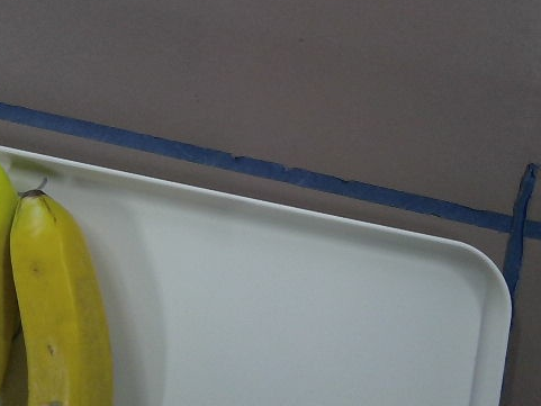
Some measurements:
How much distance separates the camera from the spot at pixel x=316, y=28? Depth: 0.309 metres.
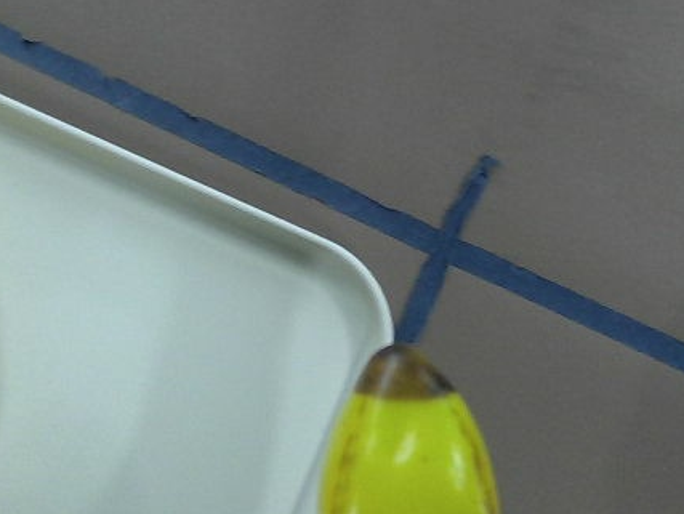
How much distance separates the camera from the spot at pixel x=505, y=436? Depth: 0.264 metres.
